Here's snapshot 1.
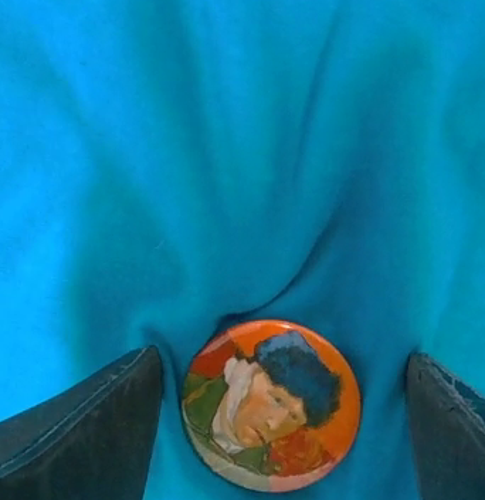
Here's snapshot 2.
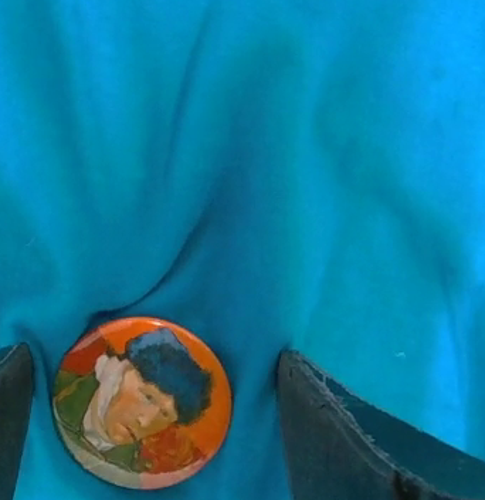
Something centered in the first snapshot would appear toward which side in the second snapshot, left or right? left
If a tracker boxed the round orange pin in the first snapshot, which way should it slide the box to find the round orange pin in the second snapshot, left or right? left
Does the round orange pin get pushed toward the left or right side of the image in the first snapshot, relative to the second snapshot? right
